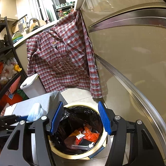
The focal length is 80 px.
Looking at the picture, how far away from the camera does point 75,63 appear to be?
58.1cm

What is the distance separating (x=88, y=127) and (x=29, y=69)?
87.1cm

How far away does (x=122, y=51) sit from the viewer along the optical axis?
6.77 inches

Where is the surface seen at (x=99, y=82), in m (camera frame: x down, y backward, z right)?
(-0.007, -0.564, 0.118)

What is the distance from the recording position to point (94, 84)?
23.44 inches

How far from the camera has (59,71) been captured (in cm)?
86.9

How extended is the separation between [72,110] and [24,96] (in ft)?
2.809

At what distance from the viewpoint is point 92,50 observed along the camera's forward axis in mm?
464

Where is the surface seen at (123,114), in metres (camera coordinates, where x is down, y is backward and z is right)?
(0.124, -0.266, 0.164)

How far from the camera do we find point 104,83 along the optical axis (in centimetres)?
45.8

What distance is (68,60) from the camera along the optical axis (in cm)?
69.4

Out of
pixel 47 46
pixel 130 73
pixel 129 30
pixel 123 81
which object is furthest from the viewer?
pixel 47 46

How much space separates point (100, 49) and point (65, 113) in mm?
341

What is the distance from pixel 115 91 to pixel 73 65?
0.527m

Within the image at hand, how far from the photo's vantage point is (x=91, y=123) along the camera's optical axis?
0.418 meters

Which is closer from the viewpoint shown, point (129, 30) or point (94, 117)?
point (129, 30)

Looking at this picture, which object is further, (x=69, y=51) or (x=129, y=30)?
(x=69, y=51)
